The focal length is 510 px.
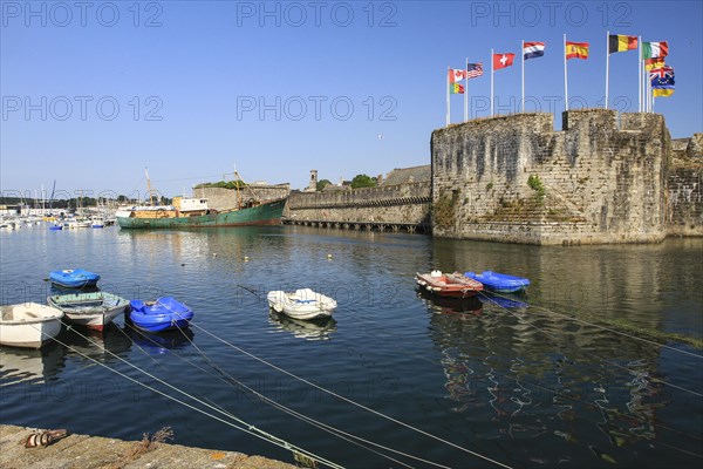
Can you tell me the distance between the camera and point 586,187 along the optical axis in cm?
3744

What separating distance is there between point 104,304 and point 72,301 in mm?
1480

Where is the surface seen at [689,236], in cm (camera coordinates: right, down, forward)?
(2781, 14, 4203)

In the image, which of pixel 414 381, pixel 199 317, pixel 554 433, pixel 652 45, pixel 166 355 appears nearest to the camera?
pixel 554 433

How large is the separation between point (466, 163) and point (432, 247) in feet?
31.1

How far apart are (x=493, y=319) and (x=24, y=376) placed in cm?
1346

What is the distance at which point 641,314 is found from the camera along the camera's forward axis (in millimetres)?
16438

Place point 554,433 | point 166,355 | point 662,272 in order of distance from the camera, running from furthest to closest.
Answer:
point 662,272 > point 166,355 > point 554,433

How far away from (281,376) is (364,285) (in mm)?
12489

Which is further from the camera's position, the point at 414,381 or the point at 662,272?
the point at 662,272

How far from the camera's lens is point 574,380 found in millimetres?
11156

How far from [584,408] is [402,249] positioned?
29.8 m

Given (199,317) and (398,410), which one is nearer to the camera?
(398,410)

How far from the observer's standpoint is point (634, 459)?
7820mm

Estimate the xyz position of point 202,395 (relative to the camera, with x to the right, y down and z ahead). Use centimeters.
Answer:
(-318, 343, 1088)

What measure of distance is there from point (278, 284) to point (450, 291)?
9194 mm

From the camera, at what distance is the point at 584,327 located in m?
15.3

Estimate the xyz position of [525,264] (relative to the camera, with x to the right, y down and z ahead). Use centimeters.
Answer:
(960, 165, 2819)

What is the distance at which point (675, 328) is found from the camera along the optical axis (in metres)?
14.7

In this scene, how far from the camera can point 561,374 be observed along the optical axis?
11.5m

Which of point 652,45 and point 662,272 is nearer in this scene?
point 662,272

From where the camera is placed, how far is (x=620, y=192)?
3750cm

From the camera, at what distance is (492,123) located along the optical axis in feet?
135
